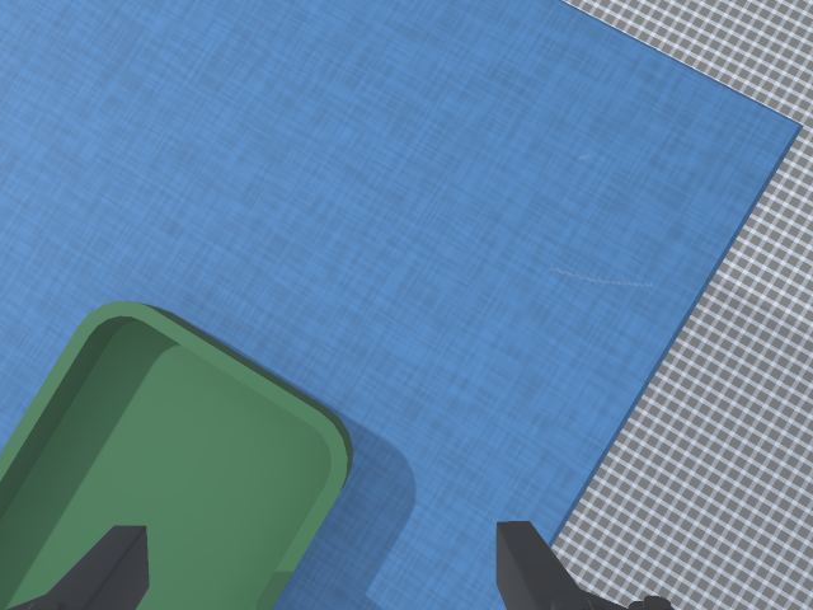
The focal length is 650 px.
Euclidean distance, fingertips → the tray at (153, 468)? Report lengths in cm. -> ~7.1 centimetres
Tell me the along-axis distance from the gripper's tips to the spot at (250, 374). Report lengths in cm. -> ~3.3 centimetres
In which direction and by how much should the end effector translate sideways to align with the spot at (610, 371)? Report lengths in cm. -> 8.5 centimetres to the right
